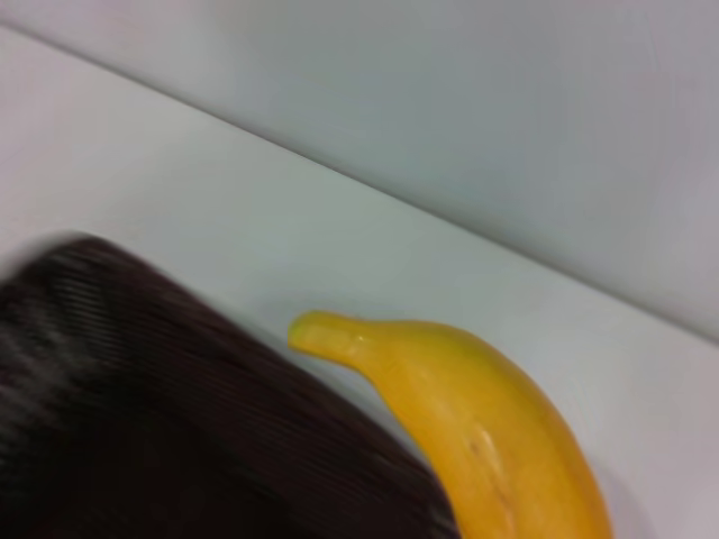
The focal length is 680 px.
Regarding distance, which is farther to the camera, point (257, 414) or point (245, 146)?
point (245, 146)

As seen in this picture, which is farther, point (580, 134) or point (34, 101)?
point (34, 101)

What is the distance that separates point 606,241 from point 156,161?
34.7cm

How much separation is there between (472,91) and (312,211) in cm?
16.2

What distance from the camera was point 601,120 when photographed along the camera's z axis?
0.350 meters

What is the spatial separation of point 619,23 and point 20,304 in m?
0.323

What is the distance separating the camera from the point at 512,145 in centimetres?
40.1

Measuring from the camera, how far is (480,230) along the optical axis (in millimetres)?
488

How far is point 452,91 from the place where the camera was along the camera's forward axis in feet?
1.290

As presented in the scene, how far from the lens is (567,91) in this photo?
0.348 meters

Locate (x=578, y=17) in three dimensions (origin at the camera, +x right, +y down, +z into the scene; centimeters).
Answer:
(9.5, -11.5, 31.1)

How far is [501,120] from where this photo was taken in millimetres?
390

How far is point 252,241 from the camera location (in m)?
0.486

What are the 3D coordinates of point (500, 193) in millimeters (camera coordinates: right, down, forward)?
(87, -50, 443)

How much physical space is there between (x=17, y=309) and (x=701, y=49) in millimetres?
350

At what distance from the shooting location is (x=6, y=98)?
2.034 ft
